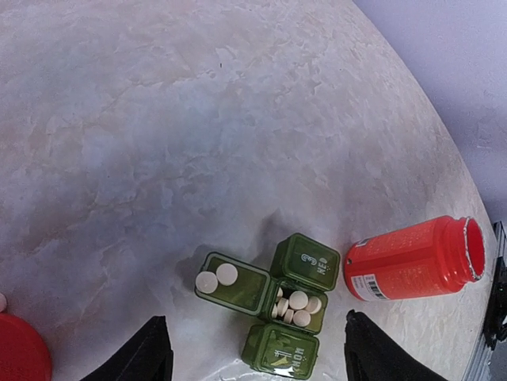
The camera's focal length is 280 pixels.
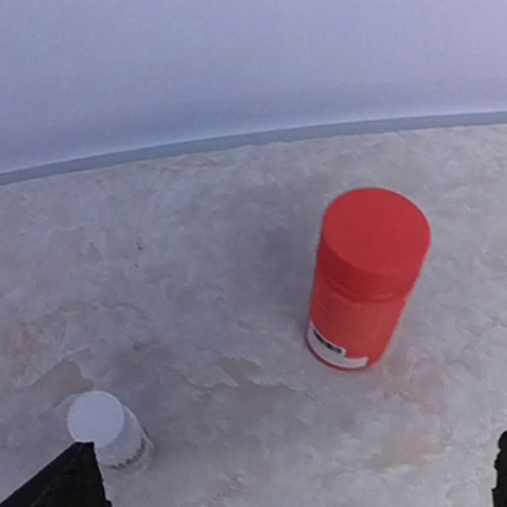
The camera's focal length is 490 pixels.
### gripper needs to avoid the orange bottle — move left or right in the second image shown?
Left

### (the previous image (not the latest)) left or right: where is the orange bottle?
Right

